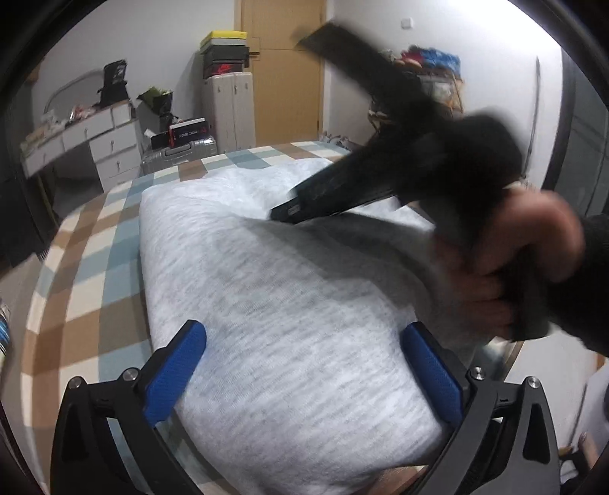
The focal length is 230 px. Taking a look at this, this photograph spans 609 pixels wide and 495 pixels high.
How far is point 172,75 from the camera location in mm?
1173

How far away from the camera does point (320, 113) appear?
81.72 inches

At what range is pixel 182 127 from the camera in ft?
3.388

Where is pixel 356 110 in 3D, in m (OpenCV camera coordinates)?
(0.465, -1.285, 1.761)

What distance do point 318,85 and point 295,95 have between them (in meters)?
0.270

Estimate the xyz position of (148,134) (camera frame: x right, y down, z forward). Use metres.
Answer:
(-1.013, -0.795, 1.143)

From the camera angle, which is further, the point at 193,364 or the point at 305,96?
the point at 305,96

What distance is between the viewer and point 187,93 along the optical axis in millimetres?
1341

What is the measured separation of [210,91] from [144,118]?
56.8 centimetres

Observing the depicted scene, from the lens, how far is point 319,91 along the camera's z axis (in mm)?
1902

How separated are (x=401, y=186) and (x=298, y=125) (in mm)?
2320

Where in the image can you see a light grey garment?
(286,286)

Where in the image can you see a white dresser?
[95, 133]

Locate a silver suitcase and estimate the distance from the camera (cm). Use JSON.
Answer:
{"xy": [179, 152], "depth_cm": 108.2}

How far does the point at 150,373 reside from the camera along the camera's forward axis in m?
0.066

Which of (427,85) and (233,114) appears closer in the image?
(427,85)

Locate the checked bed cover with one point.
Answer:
(95, 267)

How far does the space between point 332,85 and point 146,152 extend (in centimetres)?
177.9

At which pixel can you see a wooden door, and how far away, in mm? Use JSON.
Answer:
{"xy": [286, 76], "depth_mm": 1652}

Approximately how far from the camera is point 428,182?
9.9 cm

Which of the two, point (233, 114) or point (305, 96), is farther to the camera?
point (305, 96)

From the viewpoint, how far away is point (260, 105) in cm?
174.0
